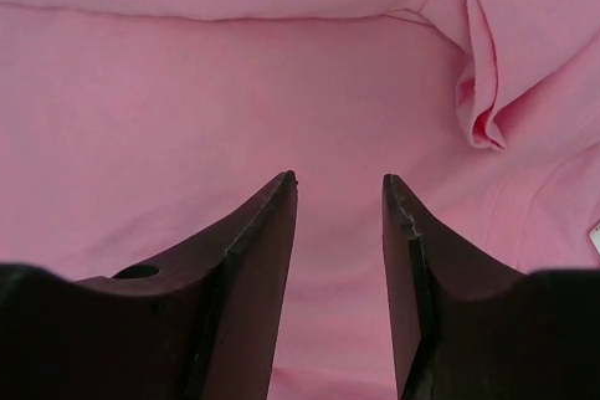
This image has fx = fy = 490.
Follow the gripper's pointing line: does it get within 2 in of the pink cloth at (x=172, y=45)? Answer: no
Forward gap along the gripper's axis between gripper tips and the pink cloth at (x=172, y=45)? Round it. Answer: 12 cm
